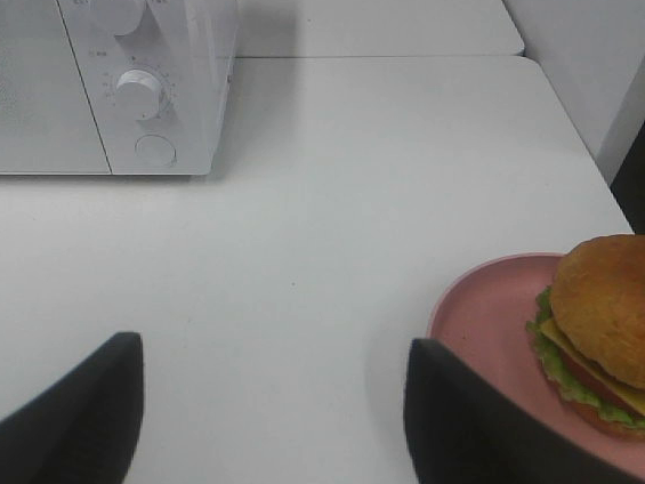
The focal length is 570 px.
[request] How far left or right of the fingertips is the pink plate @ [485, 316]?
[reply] For the pink plate @ [485, 316]: 148 millimetres right.
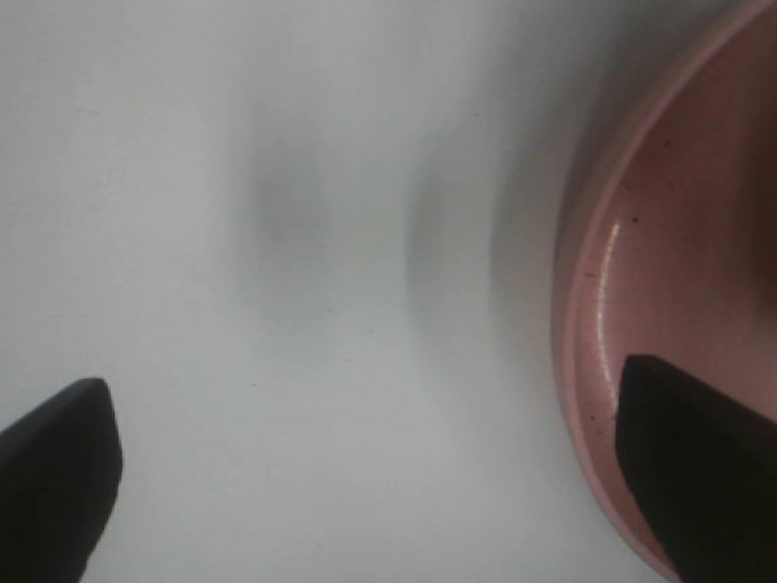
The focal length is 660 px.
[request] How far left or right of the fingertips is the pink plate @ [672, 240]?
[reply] For the pink plate @ [672, 240]: 92 millimetres right.
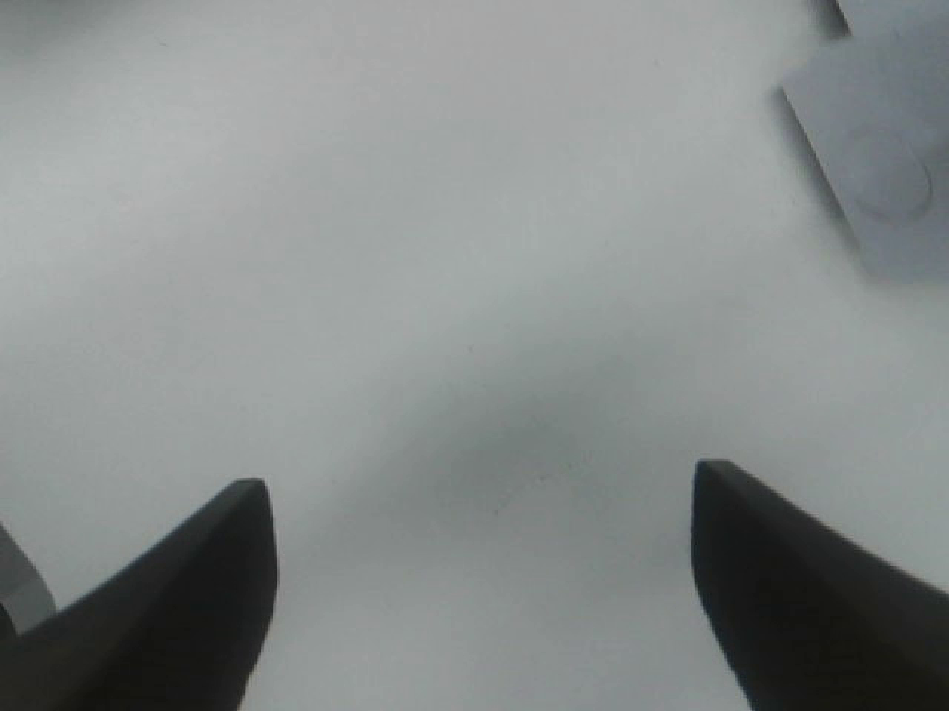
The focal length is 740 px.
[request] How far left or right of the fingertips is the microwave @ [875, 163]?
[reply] For the microwave @ [875, 163]: 131 millimetres right.
